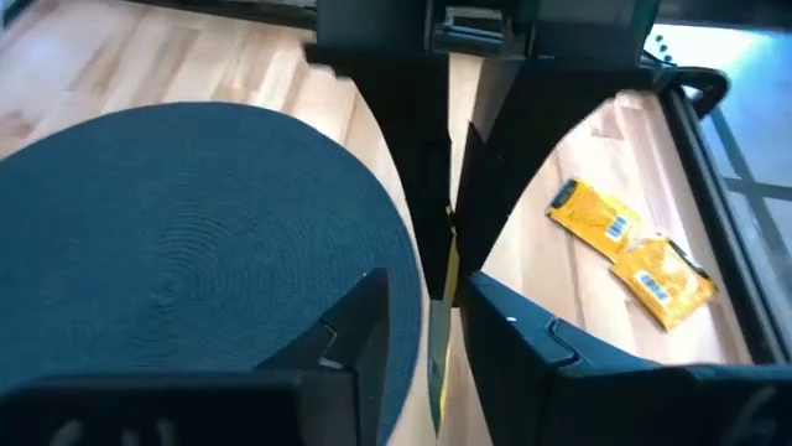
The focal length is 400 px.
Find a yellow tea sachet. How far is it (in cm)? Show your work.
Location: (592, 214)
Opposite edges: (560, 191), (631, 241)
Size in pixels = sqrt((631 - 560)^2 + (241 - 191)^2) = 87 px
True size ≈ 7.5 cm
Distance from the camera = focal length * true size / size in pixels = 400 * 7.5 / 87 = 34.5 cm
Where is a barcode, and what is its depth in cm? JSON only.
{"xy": [645, 278], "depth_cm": 33.8}
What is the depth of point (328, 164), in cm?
36.9
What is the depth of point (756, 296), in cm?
32.9
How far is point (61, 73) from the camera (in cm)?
39.3
